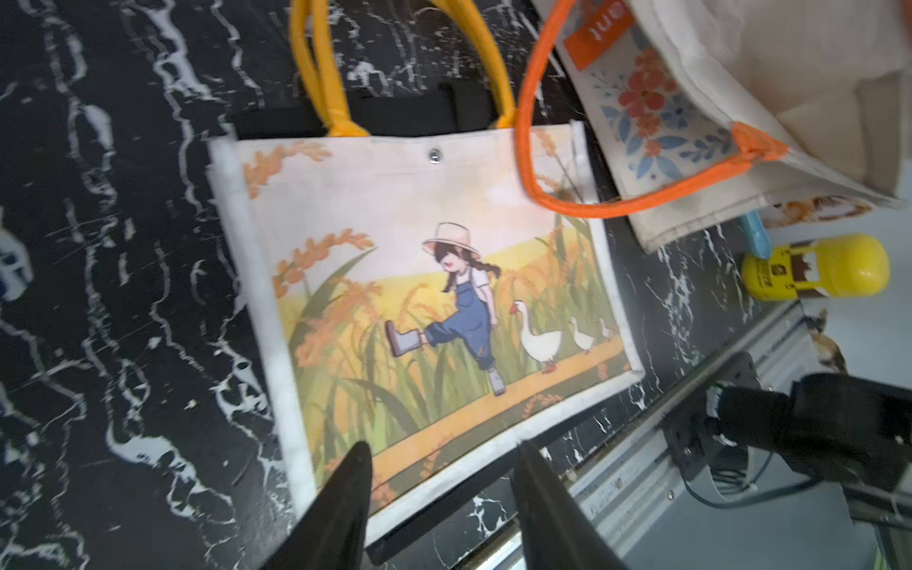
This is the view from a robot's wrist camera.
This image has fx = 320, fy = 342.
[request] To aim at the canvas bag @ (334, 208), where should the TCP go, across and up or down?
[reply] 3.0 in left and 1.1 in up in the gripper's own frame.
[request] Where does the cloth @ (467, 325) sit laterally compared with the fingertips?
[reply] 0.7 in right, more or less.
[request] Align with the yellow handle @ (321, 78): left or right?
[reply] Hmm, left.
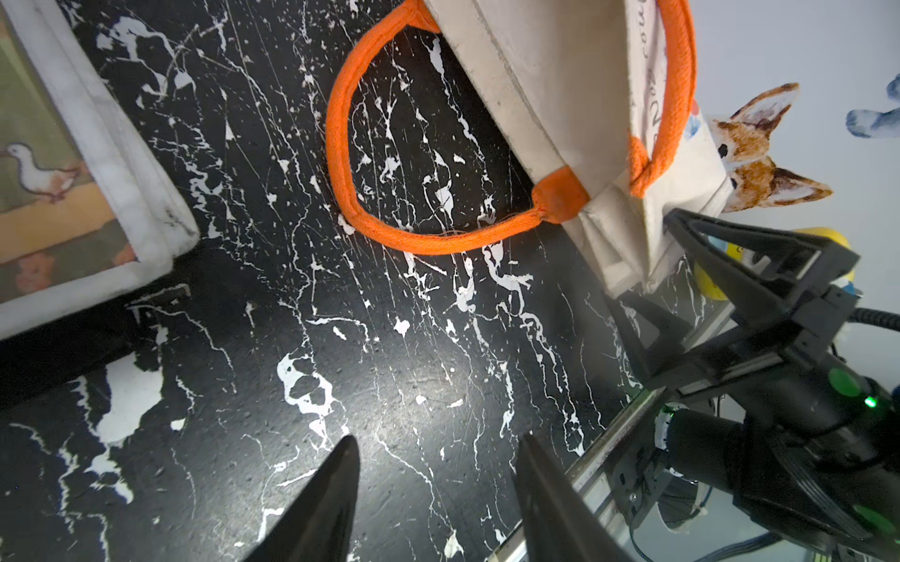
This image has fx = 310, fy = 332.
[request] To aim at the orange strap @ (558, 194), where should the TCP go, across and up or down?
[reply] 3.6 in right and 1.2 in up in the gripper's own frame.
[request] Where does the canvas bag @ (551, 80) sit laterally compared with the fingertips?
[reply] 3.1 in right, more or less.
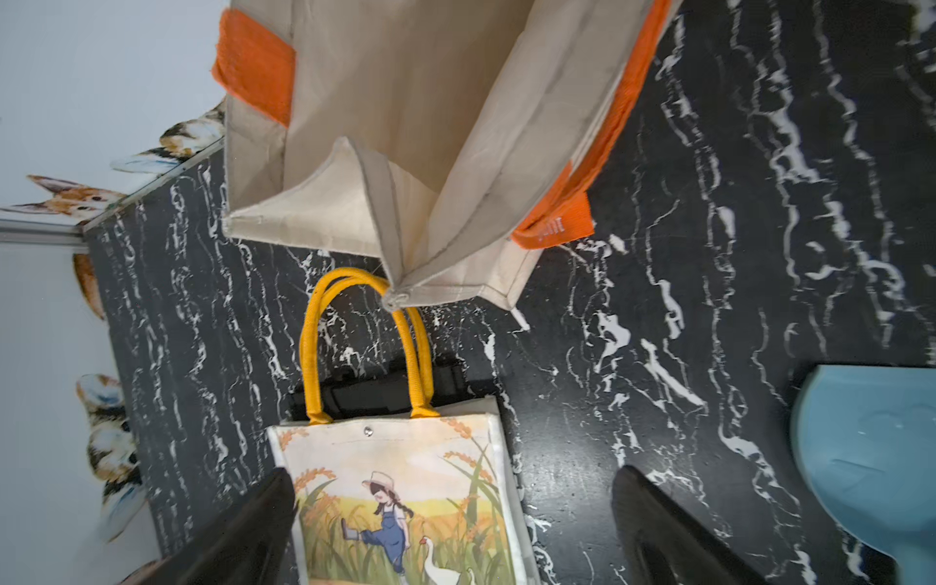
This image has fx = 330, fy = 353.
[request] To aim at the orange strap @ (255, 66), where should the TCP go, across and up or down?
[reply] 4.1 in left and 4.4 in up in the gripper's own frame.
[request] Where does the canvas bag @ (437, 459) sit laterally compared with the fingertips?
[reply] 0.9 in left, more or less.
